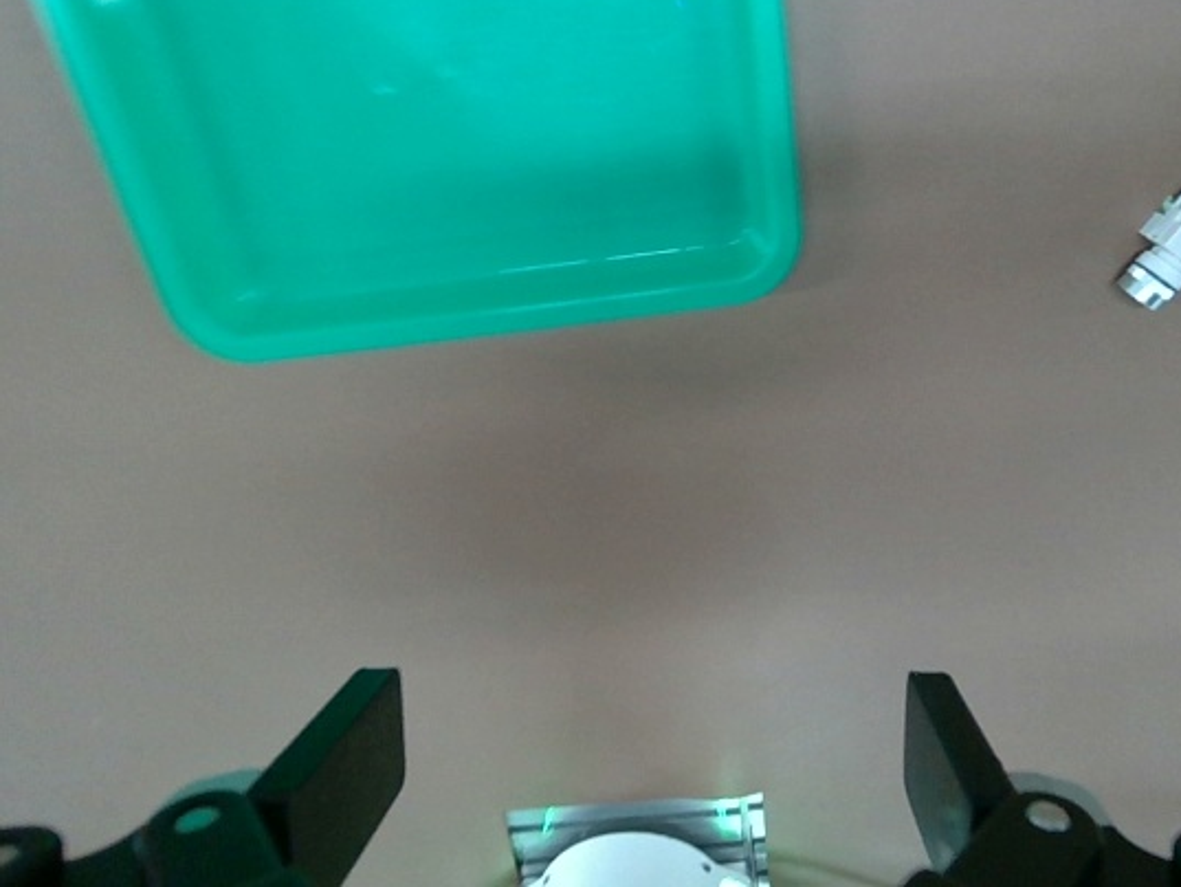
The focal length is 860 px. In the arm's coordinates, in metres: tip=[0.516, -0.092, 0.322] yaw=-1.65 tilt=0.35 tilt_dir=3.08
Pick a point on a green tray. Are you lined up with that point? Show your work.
Green tray: pixel (443, 75)
Where the gripper would land: (684, 224)
Gap right in the picture ≈ -0.118 m
Gap up in the picture ≈ 0.080 m
Picture right, in the arm's axes = (cos(yaw), sin(yaw)) = (cos(-1.65), sin(-1.65)) = (-0.079, -0.997)
Picture up, in the arm's axes = (-sin(yaw), cos(yaw)) = (0.997, -0.079)
Move = gap right × picture right + gap up × picture up = -0.118 × (-0.079, -0.997) + 0.080 × (0.997, -0.079) = (0.089, 0.111) m
New position = tip + move = (0.516, -0.092) + (0.089, 0.111) = (0.605, 0.019) m
Distance to move = √(0.089² + 0.111²) = 0.142 m
Lined up (within 0.02 m)? 0.142 ≥ 0.02, so no
